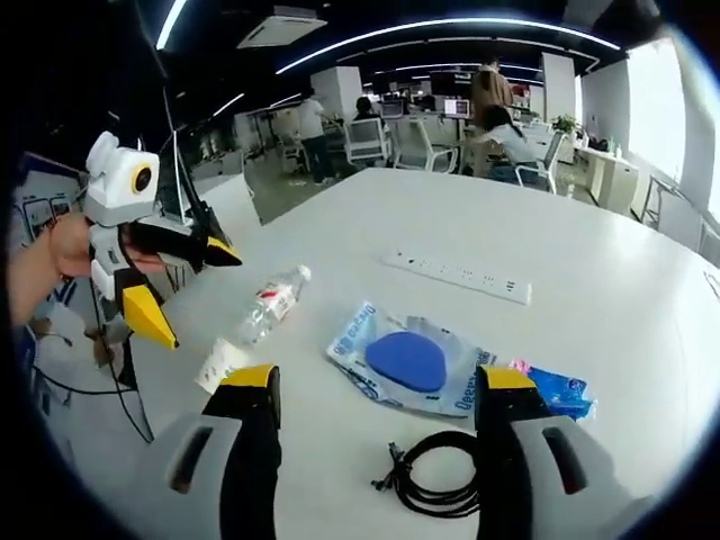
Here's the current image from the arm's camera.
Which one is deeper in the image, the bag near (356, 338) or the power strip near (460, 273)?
Of the power strip near (460, 273) and the bag near (356, 338), the camera is farther from the power strip.
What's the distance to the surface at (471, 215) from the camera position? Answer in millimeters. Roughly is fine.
From the viewpoint of this photo, the surface at (471, 215) is 587 mm away.
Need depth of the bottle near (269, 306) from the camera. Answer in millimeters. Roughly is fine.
From the lens, the bottle near (269, 306) is about 349 mm away.
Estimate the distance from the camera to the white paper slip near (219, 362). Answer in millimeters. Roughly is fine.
The depth of the white paper slip near (219, 362) is 252 mm.
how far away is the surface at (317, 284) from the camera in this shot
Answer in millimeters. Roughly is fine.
Along the camera's viewing axis, the surface at (317, 284) is 450 mm out.
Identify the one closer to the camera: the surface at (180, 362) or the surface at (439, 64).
Depth-wise, of the surface at (180, 362) and the surface at (439, 64), the nearer is the surface at (180, 362).
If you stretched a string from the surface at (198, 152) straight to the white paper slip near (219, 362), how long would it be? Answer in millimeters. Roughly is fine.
The direct distance between the surface at (198, 152) and the white paper slip near (219, 362) works out to 5319 mm.
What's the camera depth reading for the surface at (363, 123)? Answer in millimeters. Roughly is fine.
From the viewpoint of this photo, the surface at (363, 123) is 2457 mm away.
